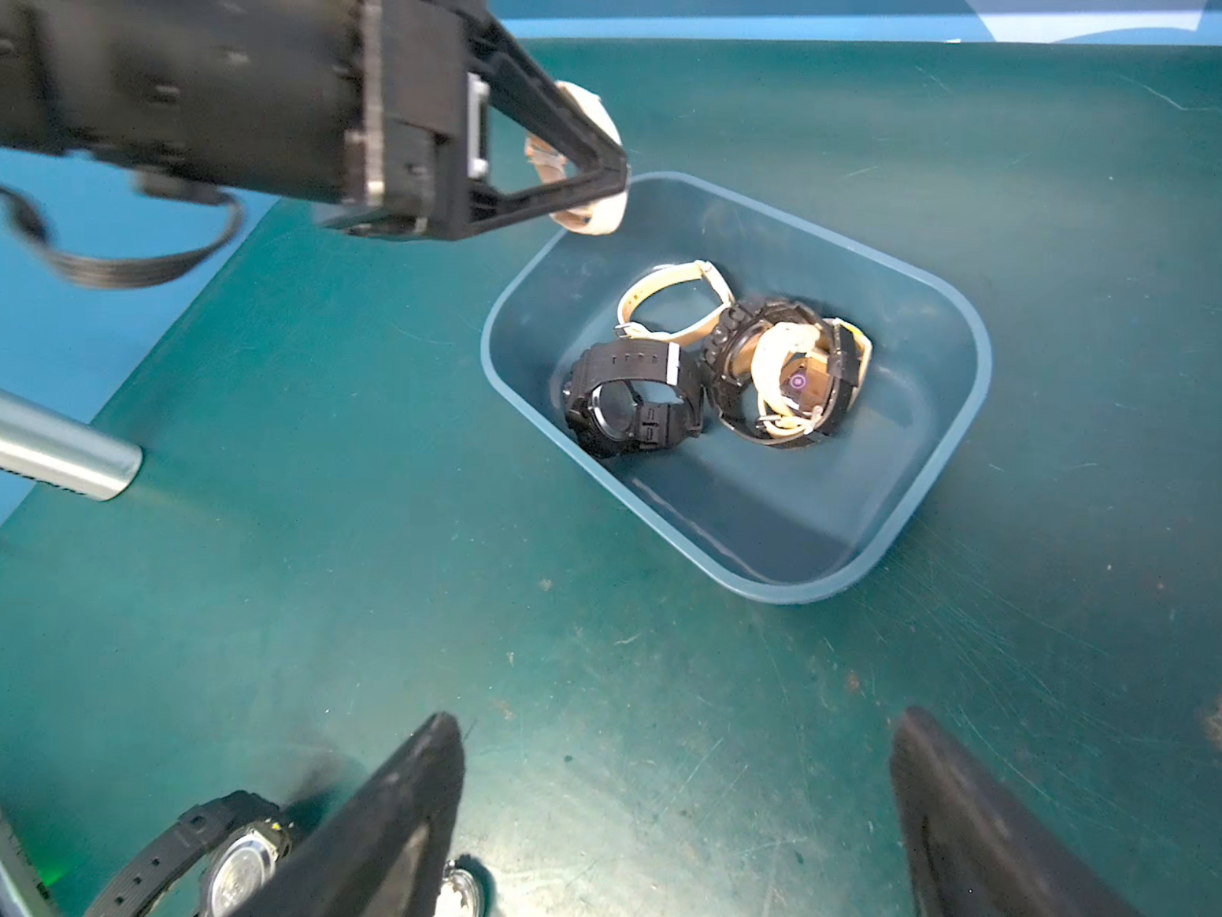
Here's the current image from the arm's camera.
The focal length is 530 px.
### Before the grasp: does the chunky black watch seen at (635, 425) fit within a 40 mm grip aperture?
no

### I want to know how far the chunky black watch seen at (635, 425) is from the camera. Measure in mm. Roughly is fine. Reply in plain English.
It's 305 mm away.

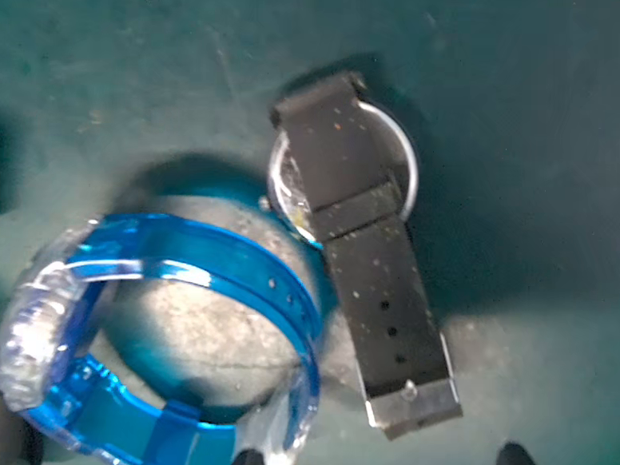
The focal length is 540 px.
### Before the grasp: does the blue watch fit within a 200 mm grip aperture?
yes

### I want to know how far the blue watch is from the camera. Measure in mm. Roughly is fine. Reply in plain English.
It's 132 mm away.

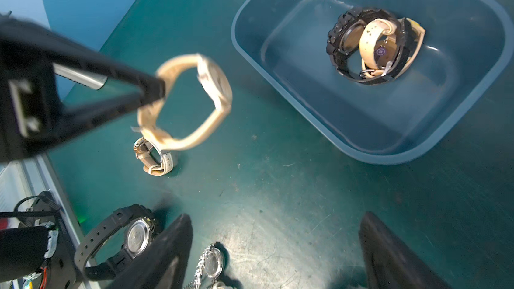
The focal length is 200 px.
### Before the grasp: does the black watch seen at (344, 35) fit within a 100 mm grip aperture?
yes

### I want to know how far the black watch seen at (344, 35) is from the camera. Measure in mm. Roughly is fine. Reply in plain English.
It's 224 mm away.

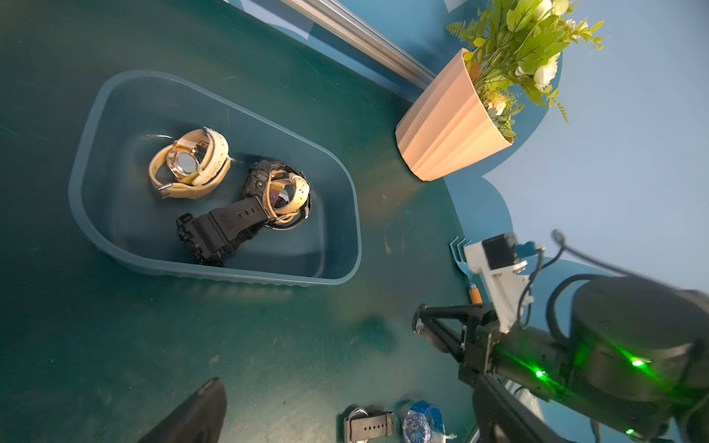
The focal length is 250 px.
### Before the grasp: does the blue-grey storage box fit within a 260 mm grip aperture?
yes

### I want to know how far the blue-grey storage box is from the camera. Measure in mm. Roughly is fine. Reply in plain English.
It's 218 mm away.

